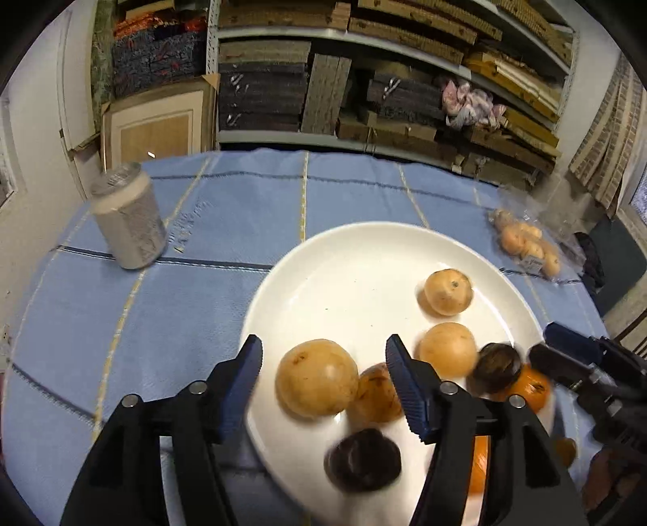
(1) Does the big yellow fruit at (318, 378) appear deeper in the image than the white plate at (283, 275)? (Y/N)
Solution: N
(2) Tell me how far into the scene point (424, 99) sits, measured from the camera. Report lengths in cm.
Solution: 87
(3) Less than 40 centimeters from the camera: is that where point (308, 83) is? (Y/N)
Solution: N
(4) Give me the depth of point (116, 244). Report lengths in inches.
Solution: 7
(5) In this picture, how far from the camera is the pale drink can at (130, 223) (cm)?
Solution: 16
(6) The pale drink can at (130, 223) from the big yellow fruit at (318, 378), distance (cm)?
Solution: 19
